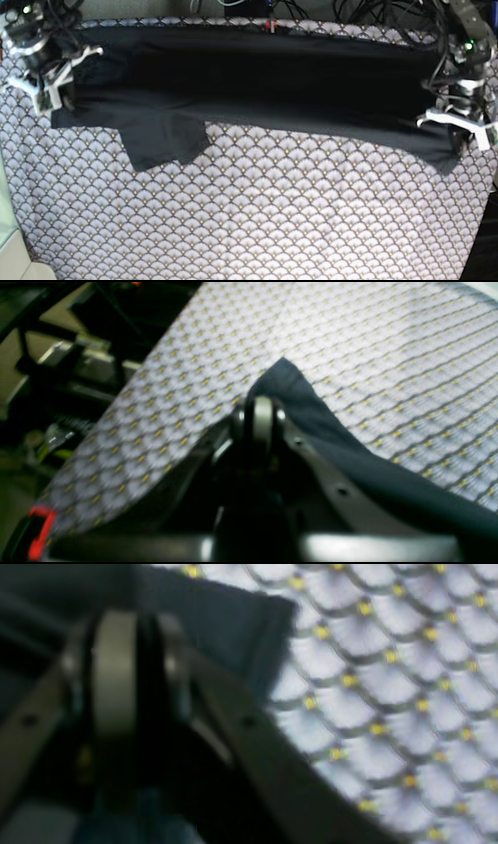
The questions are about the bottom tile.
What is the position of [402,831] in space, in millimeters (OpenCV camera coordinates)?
(75, 65, 271)

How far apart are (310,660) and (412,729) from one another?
0.07m

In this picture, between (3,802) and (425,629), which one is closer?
(3,802)

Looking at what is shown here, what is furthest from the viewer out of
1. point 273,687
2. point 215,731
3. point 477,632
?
point 477,632

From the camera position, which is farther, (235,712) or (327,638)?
(327,638)

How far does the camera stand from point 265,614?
24.5cm

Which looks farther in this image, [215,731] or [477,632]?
[477,632]

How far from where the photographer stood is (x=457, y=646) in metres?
0.30

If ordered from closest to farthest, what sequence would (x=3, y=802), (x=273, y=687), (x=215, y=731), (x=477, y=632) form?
(x=3, y=802)
(x=215, y=731)
(x=273, y=687)
(x=477, y=632)

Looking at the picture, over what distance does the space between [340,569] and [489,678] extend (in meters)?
0.11

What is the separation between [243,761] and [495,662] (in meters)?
0.28

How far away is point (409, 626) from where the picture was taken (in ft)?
0.95

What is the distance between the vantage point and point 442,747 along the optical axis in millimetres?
290

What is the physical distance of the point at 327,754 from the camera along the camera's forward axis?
25.7 centimetres

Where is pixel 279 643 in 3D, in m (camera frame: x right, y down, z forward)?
(0.014, -0.031, 0.248)

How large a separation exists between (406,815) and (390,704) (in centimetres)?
5.8

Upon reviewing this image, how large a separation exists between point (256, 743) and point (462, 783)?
245 millimetres

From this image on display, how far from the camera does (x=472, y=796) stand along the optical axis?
0.976 ft

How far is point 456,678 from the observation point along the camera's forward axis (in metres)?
0.30

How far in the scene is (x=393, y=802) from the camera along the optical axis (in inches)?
10.67

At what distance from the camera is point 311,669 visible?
257mm

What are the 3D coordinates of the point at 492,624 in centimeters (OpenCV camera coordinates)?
(14.0, -4.8, 32.0)

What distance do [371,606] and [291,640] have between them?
5.5 cm
